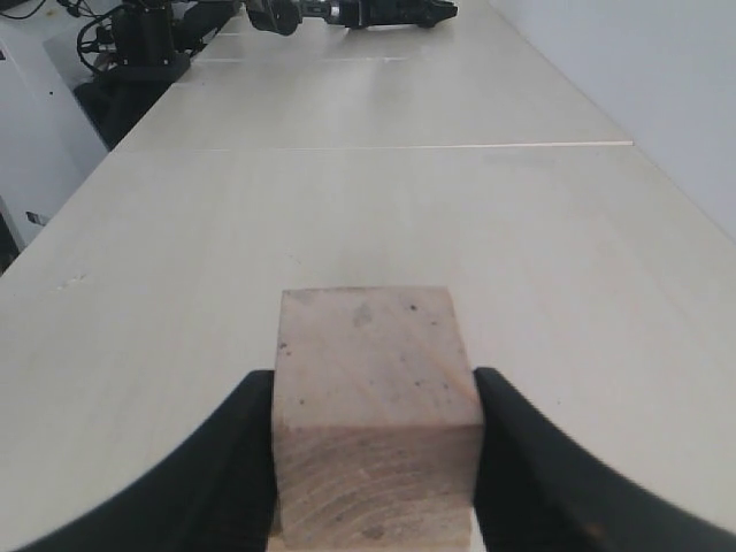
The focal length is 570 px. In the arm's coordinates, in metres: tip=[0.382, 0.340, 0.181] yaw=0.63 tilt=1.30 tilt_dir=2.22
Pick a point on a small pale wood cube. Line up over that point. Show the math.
Small pale wood cube: at (380, 416)
Where the gripper would land: (373, 413)
Offset right in the image ≈ 0.001 m
Offset up in the image ≈ -0.018 m
Image right, in the arm's axes = (cos(yaw), sin(yaw)) = (cos(0.63), sin(0.63)) = (0.808, 0.589)
Image up, in the arm's axes = (-sin(yaw), cos(yaw)) = (-0.589, 0.808)
Move = offset right * image right + offset up * image up = 0.001 * (0.808, 0.589) + (-0.018) * (-0.589, 0.808) = (0.011, -0.014) m
New position = tip + move = (0.382, 0.340) + (0.011, -0.014) = (0.393, 0.326) m
Length of the move = sqrt(0.011^2 + (-0.014)^2) = 0.018 m
Already lined up (within 0.02 m)? 0.018 < 0.02, so yes
